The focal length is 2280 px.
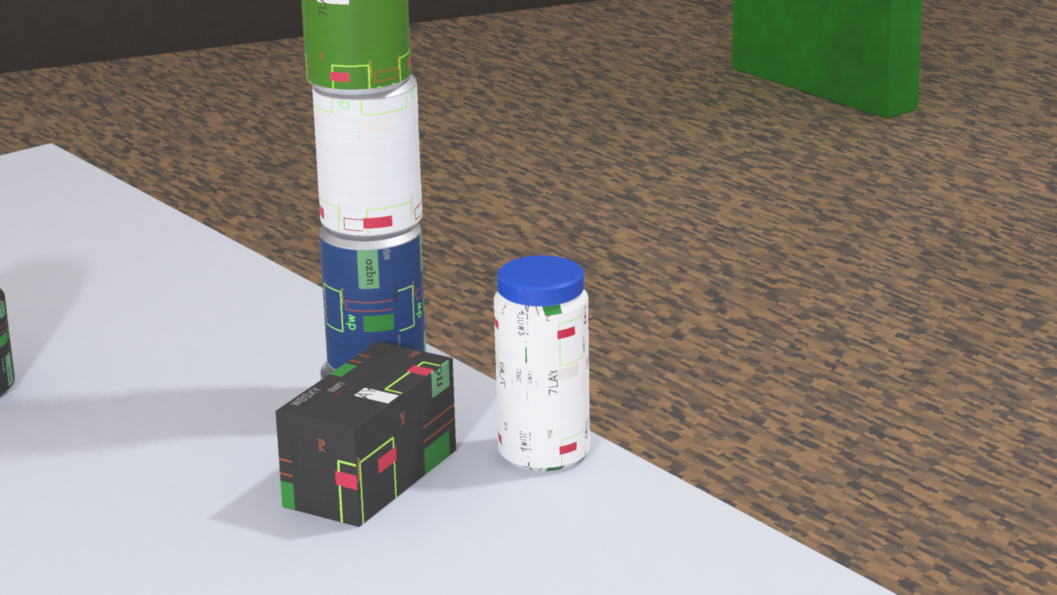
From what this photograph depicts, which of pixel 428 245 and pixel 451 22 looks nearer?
pixel 428 245

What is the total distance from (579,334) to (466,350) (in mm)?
2042

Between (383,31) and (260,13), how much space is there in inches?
144.97

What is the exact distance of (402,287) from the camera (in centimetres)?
164.7

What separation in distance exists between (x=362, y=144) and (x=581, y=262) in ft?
7.720

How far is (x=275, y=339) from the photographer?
6.003 feet

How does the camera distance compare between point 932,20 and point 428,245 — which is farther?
point 932,20

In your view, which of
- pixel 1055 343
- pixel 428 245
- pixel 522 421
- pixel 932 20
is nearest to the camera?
pixel 522 421

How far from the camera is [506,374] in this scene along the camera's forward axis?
1586 millimetres

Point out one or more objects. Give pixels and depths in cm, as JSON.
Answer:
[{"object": "jar", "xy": [542, 362], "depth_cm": 156.9}]

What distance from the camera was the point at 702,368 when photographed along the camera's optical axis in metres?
3.531

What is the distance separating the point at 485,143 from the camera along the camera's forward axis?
452.7cm

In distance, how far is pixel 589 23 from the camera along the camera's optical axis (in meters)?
5.290

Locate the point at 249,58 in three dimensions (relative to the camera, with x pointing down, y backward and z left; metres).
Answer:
(-0.534, -5.093, 0.624)

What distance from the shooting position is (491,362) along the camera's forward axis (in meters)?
3.571

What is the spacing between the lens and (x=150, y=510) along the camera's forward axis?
1568 millimetres

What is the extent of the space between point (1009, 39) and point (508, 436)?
146.83 inches

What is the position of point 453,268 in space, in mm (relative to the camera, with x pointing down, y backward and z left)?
(-50, -3930, 130)
